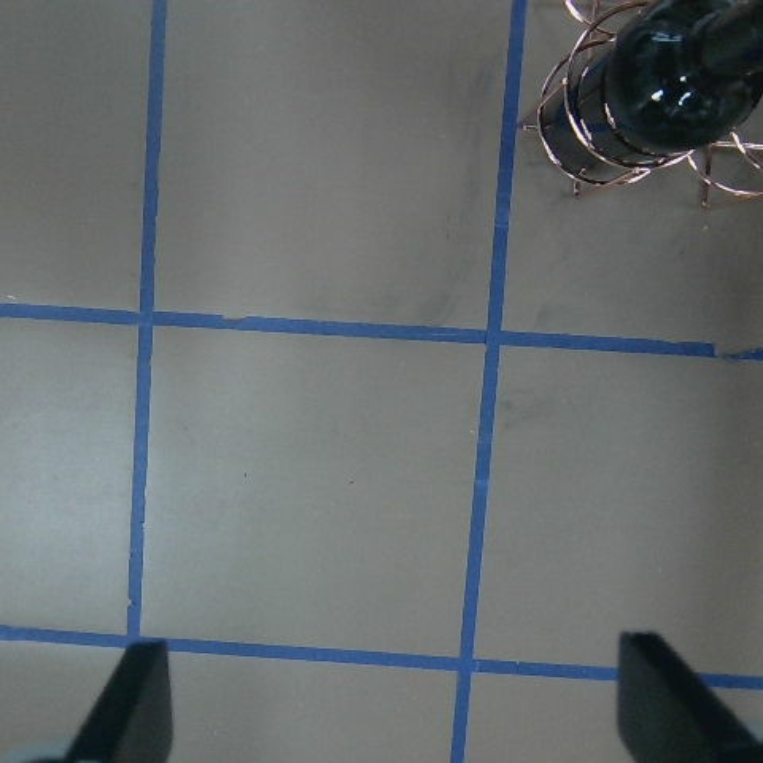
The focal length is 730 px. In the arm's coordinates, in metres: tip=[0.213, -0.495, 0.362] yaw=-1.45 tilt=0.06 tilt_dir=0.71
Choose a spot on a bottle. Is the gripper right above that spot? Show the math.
Bottle: at (682, 75)
Spot straight below the gripper: (371, 442)
Error right in the image ≈ 0.137 m
Error up in the image ≈ 0.185 m
Image right, in the arm's axes = (cos(yaw), sin(yaw)) = (cos(-1.45), sin(-1.45)) = (0.121, -0.993)
Image up, in the arm's axes = (-sin(yaw), cos(yaw)) = (0.993, 0.121)
Move = error right × image right + error up × image up = 0.137 × (0.121, -0.993) + 0.185 × (0.993, 0.121) = (0.200, -0.114) m
Target = tip + move = (0.213, -0.495) + (0.200, -0.114) = (0.413, -0.609) m
Distance to move = √(0.200² + (-0.114)²) = 0.230 m
Lined up (within 0.02 m)? 0.230 ≥ 0.02, so no
